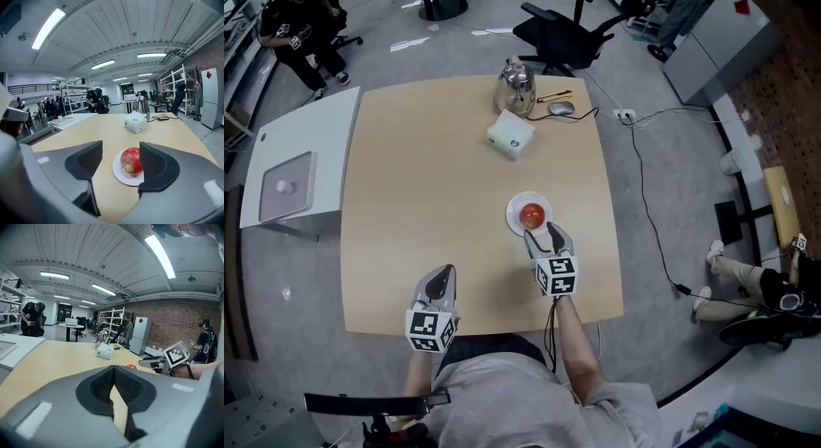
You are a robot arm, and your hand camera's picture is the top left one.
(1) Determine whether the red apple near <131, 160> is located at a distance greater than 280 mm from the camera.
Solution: No.
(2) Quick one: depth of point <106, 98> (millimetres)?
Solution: 2995 mm.
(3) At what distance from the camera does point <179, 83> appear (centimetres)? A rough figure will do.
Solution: 202 cm.
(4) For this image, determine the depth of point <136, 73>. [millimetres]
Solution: 4425 mm.
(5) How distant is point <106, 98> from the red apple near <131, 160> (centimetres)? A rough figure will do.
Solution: 297 cm.
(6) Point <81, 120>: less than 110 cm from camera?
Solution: Yes.
